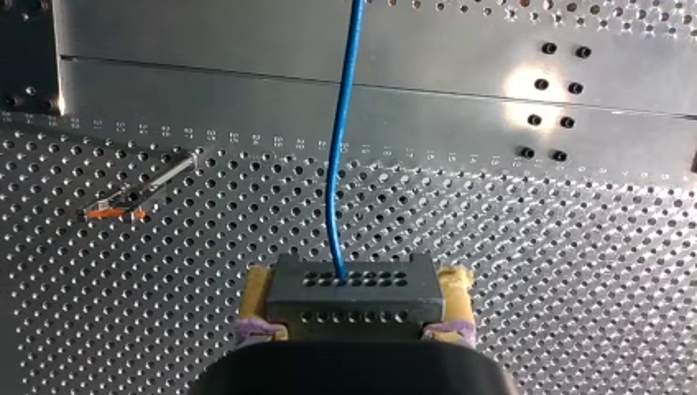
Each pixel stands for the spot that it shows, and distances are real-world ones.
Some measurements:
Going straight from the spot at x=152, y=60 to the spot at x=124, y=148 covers 84 millimeters.
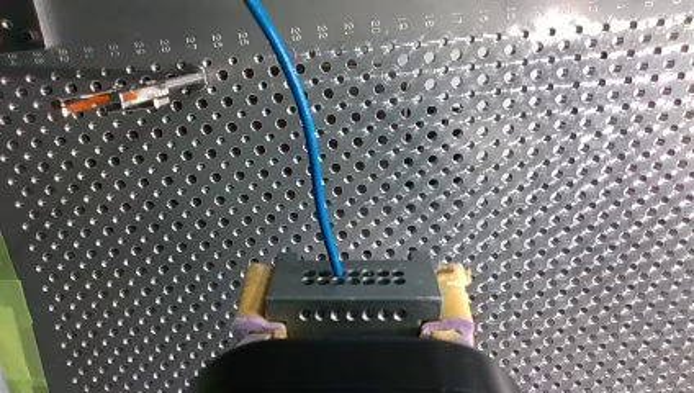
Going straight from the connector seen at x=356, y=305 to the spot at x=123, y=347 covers 428 millimeters.
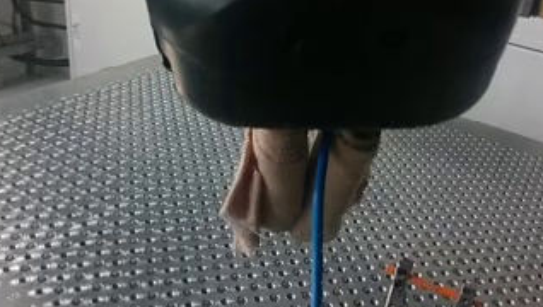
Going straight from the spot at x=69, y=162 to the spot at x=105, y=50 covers 1402 millimeters.
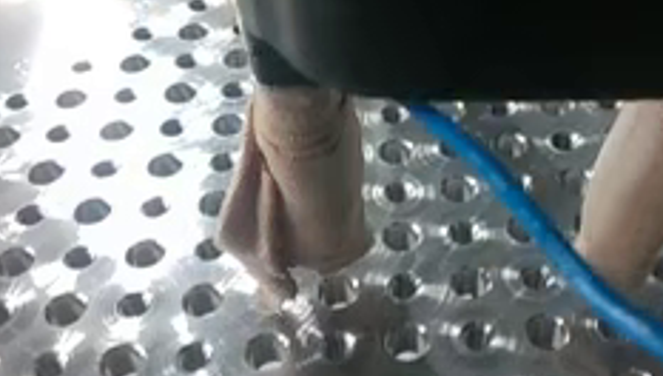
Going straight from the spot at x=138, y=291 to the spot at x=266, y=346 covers 33 millimeters.
